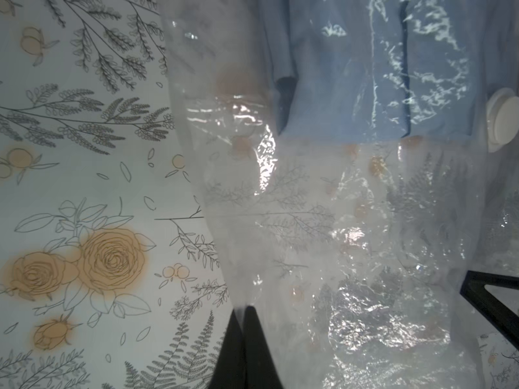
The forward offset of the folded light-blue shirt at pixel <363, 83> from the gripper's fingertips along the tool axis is ten centimetres.
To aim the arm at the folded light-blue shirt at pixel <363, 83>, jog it nine centimetres to the right and eight centimetres up.
